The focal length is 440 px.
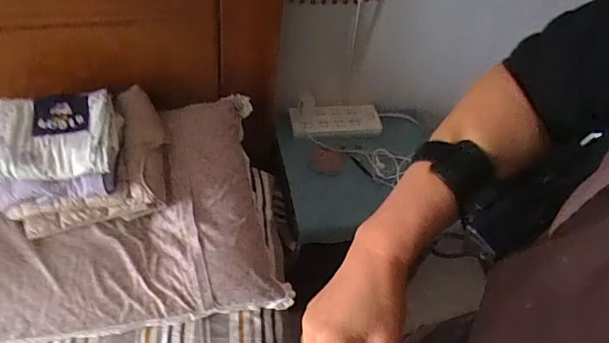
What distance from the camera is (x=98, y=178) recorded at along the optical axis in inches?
28.55

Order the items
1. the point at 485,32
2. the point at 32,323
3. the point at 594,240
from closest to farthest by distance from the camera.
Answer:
the point at 594,240
the point at 32,323
the point at 485,32

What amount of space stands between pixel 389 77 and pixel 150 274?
0.816 m

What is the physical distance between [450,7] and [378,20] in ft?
0.796

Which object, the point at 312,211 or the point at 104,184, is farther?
the point at 312,211

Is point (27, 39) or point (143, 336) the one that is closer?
point (143, 336)

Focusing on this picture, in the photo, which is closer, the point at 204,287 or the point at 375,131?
the point at 204,287

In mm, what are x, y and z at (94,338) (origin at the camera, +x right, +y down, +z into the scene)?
(-369, 292, 715)

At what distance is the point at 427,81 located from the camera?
1.330m

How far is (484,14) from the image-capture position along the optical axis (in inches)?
50.67

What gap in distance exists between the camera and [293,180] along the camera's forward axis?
3.423 ft

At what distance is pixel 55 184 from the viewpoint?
718mm

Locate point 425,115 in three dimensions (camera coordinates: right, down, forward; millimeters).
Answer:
(339, -155, 1346)

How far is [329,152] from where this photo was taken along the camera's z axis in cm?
109.9

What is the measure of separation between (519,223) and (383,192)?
2.404 feet

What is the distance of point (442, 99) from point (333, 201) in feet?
1.807

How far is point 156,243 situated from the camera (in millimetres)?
787

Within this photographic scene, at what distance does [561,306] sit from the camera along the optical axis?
209 mm

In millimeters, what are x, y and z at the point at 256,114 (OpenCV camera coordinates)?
(-125, -140, 1118)

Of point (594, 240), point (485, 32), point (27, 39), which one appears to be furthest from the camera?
point (485, 32)

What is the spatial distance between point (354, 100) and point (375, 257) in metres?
0.937

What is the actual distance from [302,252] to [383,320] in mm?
700

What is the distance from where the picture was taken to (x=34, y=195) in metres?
0.722
